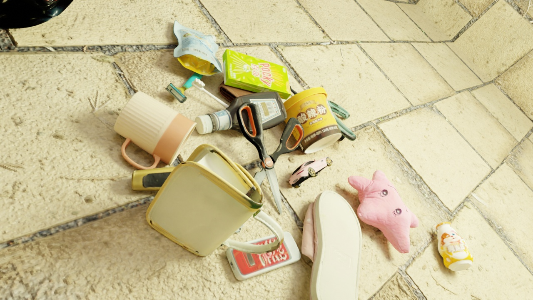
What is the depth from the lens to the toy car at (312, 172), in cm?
79.6
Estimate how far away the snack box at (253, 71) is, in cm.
85.5
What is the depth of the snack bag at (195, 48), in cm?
85.7
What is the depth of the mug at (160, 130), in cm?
62.6
